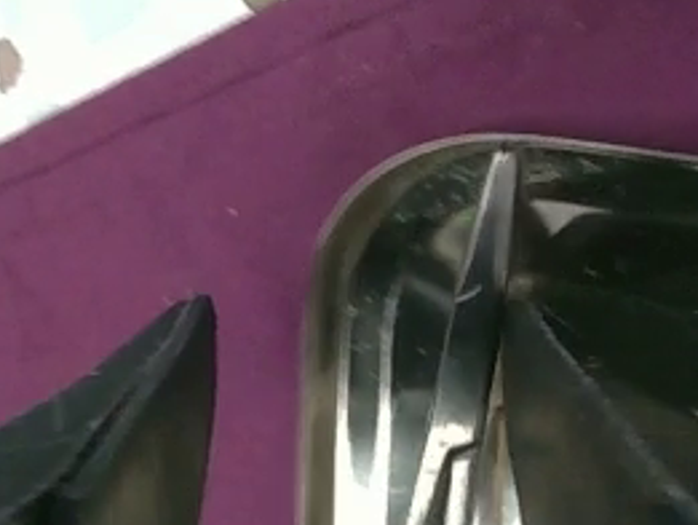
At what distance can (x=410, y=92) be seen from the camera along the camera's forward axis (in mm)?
150

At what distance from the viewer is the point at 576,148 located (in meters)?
0.131

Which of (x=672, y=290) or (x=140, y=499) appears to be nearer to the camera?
(x=140, y=499)

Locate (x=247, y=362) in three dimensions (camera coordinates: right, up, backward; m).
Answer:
(-0.017, -0.017, -0.180)

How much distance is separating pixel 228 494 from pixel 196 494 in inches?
2.28

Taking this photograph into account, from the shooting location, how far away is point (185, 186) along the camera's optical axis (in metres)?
0.178

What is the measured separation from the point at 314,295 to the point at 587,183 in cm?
5.0

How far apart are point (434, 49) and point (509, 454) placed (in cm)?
5.8

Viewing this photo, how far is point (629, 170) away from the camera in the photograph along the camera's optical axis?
128mm

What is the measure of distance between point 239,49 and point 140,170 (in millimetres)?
31

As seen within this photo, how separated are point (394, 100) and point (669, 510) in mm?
87

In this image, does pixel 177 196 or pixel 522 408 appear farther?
pixel 177 196

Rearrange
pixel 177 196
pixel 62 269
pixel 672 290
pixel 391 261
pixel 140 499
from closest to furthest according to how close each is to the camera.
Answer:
pixel 140 499
pixel 672 290
pixel 391 261
pixel 177 196
pixel 62 269

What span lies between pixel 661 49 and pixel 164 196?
9.0cm

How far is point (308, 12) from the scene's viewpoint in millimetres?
157

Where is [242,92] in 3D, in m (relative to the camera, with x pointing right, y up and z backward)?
(-0.017, 0.027, -0.167)

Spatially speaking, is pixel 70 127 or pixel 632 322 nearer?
pixel 632 322

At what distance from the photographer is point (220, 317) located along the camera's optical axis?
7.10 inches

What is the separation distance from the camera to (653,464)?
0.088m

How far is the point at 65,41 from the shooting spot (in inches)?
7.45

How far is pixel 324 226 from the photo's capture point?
0.529ft

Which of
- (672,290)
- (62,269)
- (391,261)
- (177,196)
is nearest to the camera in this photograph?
(672,290)

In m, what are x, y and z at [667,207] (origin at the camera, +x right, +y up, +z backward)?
(0.039, 0.007, -0.127)
